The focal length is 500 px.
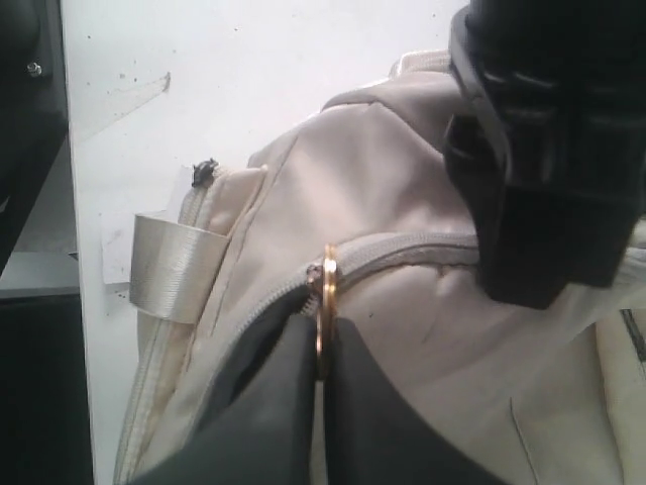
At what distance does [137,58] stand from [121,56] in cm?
1.2

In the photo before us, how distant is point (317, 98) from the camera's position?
15.78 inches

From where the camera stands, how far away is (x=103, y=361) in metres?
0.325

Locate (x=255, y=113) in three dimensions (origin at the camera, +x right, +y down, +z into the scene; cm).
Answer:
(-5.1, -8.2, 38.7)

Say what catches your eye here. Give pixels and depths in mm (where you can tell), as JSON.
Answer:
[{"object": "zipper", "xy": [404, 248]}, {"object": "white table", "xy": [253, 82], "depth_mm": 394}]

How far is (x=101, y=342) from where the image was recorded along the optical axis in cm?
32.8

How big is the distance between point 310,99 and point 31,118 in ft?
0.674

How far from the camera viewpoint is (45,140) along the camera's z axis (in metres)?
0.368

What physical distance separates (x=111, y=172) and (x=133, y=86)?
2.73 inches

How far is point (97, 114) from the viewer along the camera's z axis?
0.370 m

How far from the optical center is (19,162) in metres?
0.360

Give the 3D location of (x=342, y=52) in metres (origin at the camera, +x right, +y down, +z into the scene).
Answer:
(0.017, -0.140, 0.418)

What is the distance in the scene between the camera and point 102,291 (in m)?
0.338

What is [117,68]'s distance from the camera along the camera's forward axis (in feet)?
1.249

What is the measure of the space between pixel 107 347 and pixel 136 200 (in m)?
0.101
